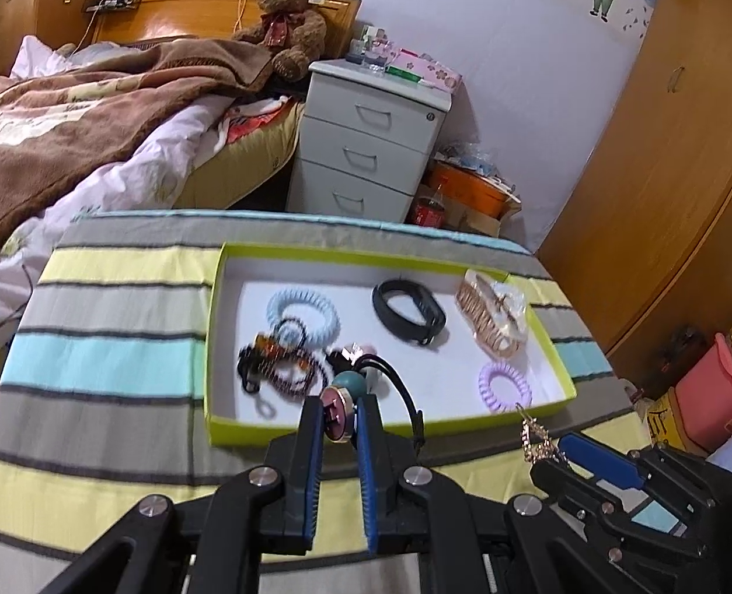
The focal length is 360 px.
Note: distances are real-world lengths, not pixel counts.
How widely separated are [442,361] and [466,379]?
0.083 feet

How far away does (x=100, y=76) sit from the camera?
72.6cm

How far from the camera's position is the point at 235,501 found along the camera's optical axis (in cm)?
6.4

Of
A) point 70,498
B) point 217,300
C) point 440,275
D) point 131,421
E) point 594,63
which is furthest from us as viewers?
point 594,63

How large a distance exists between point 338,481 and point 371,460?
0.12 metres

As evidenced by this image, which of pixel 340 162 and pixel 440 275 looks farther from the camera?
pixel 340 162

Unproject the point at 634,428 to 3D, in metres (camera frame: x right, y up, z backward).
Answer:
(0.299, -0.137, -0.292)

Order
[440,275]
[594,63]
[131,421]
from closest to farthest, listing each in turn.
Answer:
[131,421] → [440,275] → [594,63]

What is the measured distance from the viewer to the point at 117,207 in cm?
41.1

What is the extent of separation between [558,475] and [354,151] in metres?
0.99

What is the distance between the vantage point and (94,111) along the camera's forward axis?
1.973 ft

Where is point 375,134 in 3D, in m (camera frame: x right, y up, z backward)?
(0.033, 0.458, -0.939)

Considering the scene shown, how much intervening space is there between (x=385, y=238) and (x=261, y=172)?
2.143ft

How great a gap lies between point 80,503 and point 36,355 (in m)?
0.12

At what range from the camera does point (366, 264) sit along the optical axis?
0.31 m

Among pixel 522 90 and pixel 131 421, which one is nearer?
pixel 131 421

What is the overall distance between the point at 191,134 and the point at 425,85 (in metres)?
0.78

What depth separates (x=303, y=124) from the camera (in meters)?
0.95

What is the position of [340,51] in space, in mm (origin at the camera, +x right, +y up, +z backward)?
(-76, 908, -1094)

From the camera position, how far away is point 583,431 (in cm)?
27.2

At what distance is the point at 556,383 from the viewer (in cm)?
27.6

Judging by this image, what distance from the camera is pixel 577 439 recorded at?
16.7 centimetres
